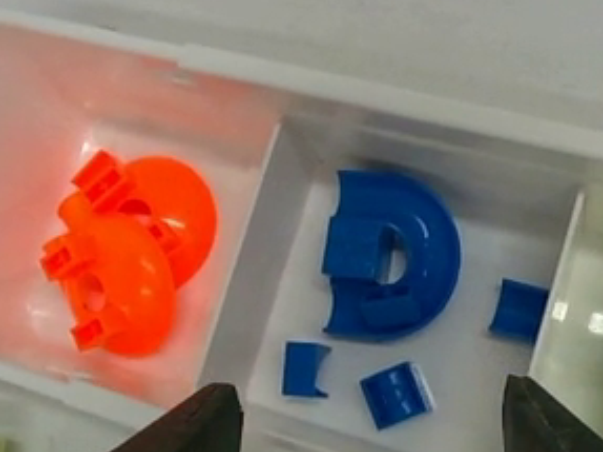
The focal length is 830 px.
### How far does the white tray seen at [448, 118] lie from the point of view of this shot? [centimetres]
20.1 centimetres or so.

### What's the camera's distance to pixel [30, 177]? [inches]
Estimated at 11.4 inches.

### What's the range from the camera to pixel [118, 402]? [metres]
Somewhere near 0.209 metres.

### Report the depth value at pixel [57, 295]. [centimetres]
That's 29.3 centimetres.

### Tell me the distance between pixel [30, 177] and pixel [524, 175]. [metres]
Roughly 0.166 metres in a straight line.

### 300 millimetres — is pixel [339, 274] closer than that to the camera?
Yes

